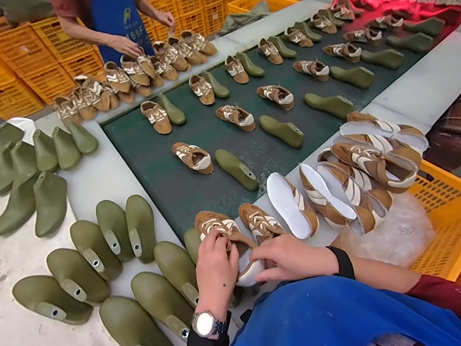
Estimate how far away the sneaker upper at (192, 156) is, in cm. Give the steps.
Edge pixels: (172, 145), (213, 168)
Physical size ≈ 19.7 cm
Apparent size = √((213 − 172)² + (168 − 145)²) = 47 px
Focal length ≈ 190 px
Distance = focal length × physical size / apparent size = 190 × 19.7 / 47 = 79.6 cm
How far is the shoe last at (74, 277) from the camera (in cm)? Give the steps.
Edge pixels: (52, 251), (101, 302)
Physical size ≈ 19.5 cm
Apparent size = √((101 − 52)² + (302 − 251)²) = 71 px
Distance = focal length × physical size / apparent size = 190 × 19.5 / 71 = 52.2 cm
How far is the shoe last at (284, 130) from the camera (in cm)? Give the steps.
Edge pixels: (259, 116), (303, 143)
Physical size ≈ 22.0 cm
Apparent size = √((303 − 259)² + (143 − 116)²) = 52 px
Distance = focal length × physical size / apparent size = 190 × 22.0 / 52 = 80.4 cm
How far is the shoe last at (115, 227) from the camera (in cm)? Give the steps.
Edge pixels: (108, 200), (122, 262)
Physical size ≈ 19.4 cm
Apparent size = √((122 − 108)² + (262 − 200)²) = 64 px
Distance = focal length × physical size / apparent size = 190 × 19.4 / 64 = 57.6 cm
